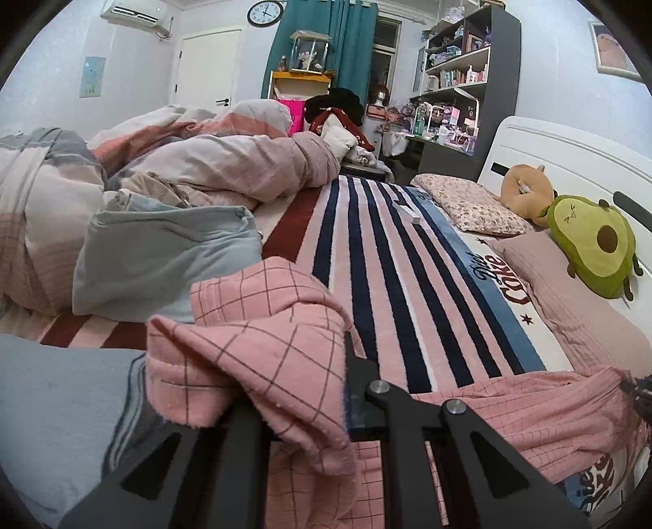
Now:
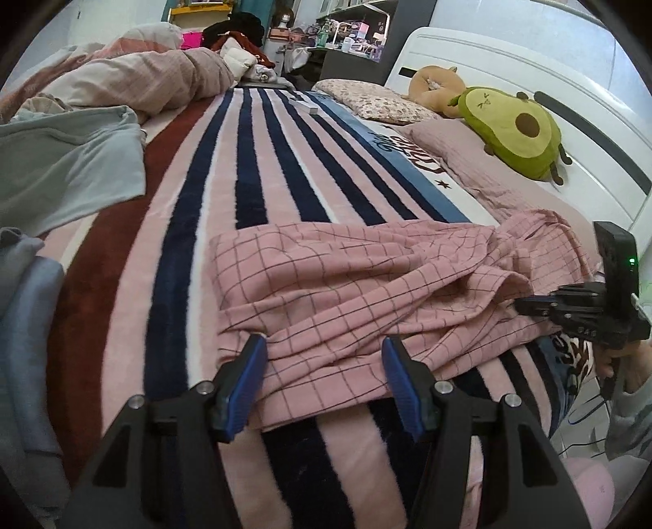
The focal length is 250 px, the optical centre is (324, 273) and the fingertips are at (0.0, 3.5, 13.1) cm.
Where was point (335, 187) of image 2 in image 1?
[436, 336]
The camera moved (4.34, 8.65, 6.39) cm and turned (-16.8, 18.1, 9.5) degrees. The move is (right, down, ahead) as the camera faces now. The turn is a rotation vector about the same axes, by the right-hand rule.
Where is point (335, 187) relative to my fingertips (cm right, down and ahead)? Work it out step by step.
Match in image 1: (436, 336)
Lens distortion: too large to triangulate
Depth ~ 32.8 cm
Right of the camera ~ 1.6 cm
Down from the camera ~ -11.8 cm
From the fingertips = (right, down, depth) - fingertips = (1.6, -11.8, 32.8) - (0.0, 3.5, 13.1) = (1.6, -15.3, 19.7) cm
Between the fingers? no
